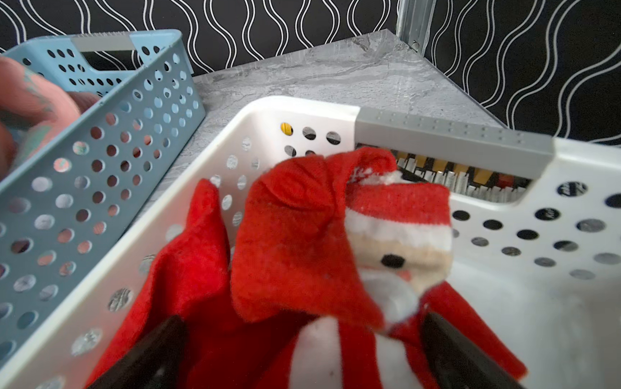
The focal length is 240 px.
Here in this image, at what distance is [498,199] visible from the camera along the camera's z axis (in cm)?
12.3

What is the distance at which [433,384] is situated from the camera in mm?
73

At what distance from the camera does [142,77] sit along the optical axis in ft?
0.63

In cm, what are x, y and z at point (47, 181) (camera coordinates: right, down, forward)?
(-15.8, -0.7, 14.1)

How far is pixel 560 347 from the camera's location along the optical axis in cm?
12.5

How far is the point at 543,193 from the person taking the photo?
0.11 metres

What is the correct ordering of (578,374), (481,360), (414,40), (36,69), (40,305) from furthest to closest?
(414,40), (36,69), (40,305), (578,374), (481,360)

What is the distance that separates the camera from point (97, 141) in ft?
0.54

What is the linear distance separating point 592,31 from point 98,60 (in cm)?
50.5

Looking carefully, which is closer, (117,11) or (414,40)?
(117,11)

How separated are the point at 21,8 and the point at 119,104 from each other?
276 millimetres

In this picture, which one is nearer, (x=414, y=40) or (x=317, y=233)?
(x=317, y=233)

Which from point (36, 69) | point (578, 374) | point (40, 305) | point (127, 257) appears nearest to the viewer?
point (127, 257)

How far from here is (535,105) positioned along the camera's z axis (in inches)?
10.30

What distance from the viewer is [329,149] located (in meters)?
0.14

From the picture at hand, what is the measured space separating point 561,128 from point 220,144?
0.32 meters

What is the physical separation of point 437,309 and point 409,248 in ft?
0.09

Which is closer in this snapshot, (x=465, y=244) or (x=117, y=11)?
(x=465, y=244)

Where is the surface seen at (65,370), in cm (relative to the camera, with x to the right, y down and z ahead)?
(-8.2, 5.5, 8.0)

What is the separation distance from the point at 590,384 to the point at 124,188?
0.30m

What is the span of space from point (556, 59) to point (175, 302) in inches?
14.03

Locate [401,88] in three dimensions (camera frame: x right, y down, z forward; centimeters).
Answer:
(10.6, -11.5, 28.2)

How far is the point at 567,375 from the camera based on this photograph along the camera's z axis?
4.65 inches
